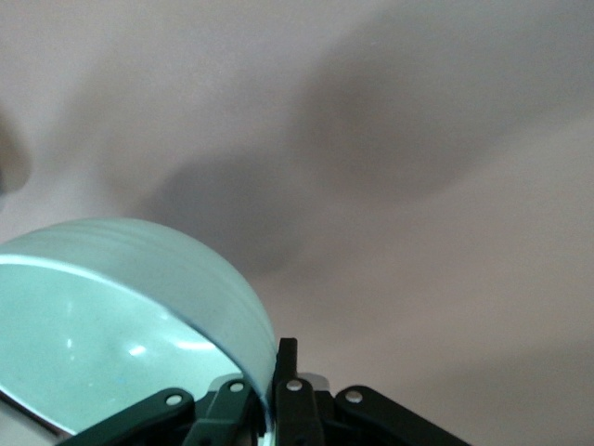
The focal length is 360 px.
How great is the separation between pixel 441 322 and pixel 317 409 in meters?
0.31

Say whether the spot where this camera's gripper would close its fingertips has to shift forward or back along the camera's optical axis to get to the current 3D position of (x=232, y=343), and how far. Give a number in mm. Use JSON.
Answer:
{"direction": "back", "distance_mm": 59}

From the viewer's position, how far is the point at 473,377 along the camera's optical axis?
0.41 meters

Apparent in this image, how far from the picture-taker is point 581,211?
0.29 m

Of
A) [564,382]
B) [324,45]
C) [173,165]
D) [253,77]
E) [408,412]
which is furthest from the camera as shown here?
[564,382]

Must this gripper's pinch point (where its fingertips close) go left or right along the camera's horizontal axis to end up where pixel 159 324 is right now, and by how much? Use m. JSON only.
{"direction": "left", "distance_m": 0.062}

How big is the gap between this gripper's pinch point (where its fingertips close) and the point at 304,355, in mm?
301

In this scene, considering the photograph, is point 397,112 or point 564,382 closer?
point 397,112

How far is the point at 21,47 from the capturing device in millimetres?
306

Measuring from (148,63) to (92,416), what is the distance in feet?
0.84

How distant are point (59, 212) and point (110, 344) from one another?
0.975ft

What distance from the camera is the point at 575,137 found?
259 mm

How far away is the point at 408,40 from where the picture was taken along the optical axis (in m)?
0.25

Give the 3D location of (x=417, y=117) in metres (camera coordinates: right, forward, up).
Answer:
(0.091, 0.275, 0.082)

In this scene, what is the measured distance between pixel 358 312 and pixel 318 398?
285 mm

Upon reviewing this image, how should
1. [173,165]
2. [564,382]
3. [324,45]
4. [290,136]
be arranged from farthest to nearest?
[564,382], [173,165], [290,136], [324,45]

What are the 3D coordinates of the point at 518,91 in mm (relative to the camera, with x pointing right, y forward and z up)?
(155, 251, 94)

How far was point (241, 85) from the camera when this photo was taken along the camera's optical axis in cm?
28.8

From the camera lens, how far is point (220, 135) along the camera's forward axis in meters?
0.32

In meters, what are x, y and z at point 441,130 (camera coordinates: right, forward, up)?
(0.110, 0.277, 0.073)

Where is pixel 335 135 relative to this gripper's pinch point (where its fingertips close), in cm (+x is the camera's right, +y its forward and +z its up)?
(4.0, 13.1, 13.3)

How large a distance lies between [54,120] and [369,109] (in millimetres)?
294

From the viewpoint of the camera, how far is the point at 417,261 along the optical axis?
0.34 meters

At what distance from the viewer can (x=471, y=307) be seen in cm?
35.9

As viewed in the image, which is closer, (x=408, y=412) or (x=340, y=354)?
(x=408, y=412)

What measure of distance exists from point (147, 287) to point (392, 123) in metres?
0.24

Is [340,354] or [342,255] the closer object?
[342,255]
